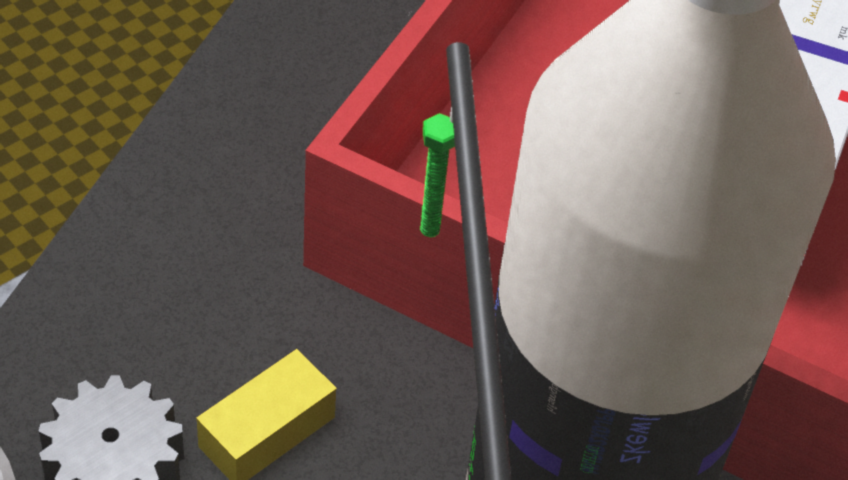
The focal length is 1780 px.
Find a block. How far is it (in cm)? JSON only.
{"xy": [266, 417], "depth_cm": 68.5}
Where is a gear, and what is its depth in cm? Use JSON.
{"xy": [112, 435], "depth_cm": 68.4}
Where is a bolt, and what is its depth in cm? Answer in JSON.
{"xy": [436, 171], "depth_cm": 41.8}
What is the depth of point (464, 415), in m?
0.717
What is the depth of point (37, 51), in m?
2.048
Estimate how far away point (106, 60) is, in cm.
204.7
